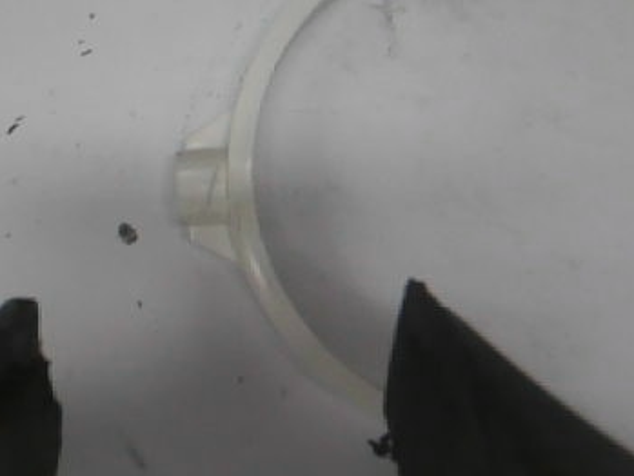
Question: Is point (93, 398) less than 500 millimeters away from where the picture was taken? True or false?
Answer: True.

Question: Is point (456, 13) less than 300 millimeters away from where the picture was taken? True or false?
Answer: True.

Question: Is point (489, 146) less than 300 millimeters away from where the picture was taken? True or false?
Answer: True.

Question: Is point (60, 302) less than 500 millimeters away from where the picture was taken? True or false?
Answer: True.

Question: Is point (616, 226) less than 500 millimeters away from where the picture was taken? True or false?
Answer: True.

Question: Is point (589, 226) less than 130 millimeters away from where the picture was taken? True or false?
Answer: False.

